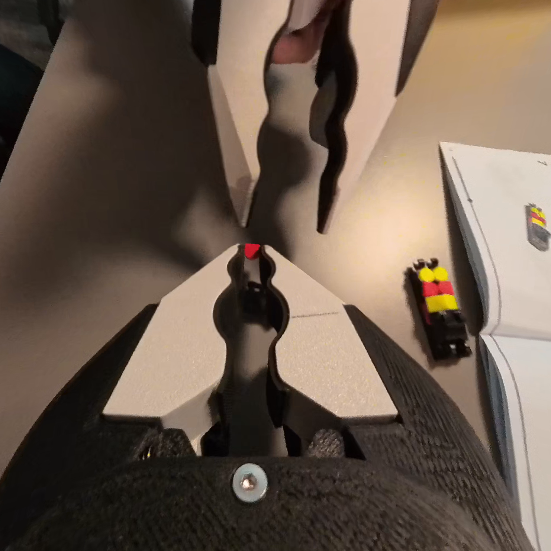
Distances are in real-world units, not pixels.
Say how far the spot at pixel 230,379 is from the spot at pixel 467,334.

13.1 centimeters

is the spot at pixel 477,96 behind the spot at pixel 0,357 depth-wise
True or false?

True

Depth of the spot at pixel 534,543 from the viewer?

13.9 centimeters

